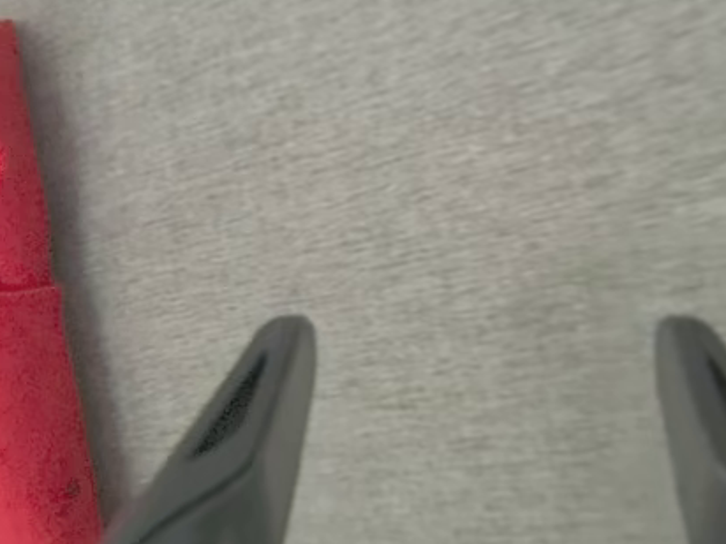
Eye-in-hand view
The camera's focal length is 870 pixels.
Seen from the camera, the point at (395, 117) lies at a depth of 16.0 centimetres.
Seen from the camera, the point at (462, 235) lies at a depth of 15.3 centimetres.
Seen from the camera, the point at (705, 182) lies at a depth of 12.9 centimetres.
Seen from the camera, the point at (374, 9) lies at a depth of 16.3 centimetres.
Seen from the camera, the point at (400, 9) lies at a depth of 15.9 centimetres.
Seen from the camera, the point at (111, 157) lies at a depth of 20.3 centimetres.
